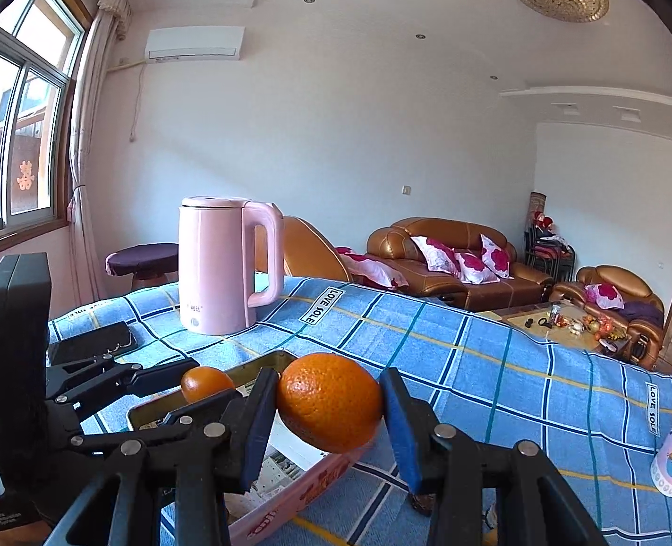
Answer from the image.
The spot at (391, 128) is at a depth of 253.7 centimeters.
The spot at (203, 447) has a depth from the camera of 6.2 centimeters.
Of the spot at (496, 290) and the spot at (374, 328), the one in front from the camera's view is the spot at (374, 328).
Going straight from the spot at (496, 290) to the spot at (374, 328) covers 226.5 centimeters.
